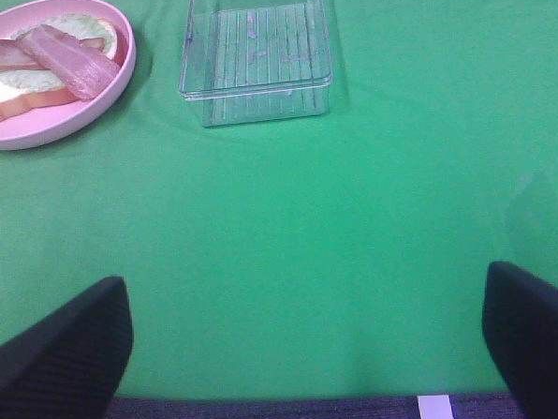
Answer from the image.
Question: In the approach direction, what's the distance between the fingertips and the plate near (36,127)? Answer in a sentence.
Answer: The axial distance from the jaws to the plate is 339 millimetres.

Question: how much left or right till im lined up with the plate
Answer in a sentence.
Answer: Compared with the fingertips, the plate sits off to the side by 242 millimetres to the left.

